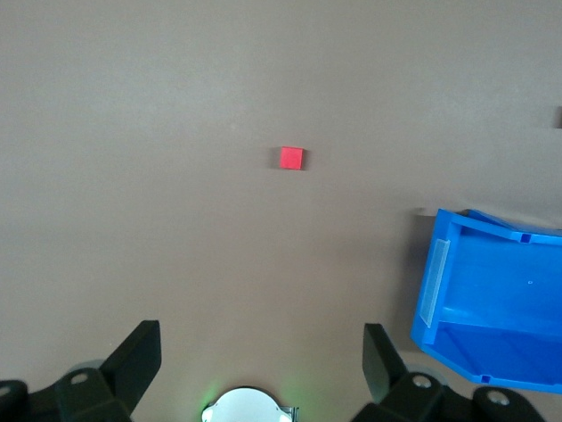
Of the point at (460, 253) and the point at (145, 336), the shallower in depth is the point at (145, 336).
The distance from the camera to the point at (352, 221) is 61 centimetres.
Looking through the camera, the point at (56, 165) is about 62 centimetres away.
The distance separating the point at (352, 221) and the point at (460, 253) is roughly 21 centimetres.
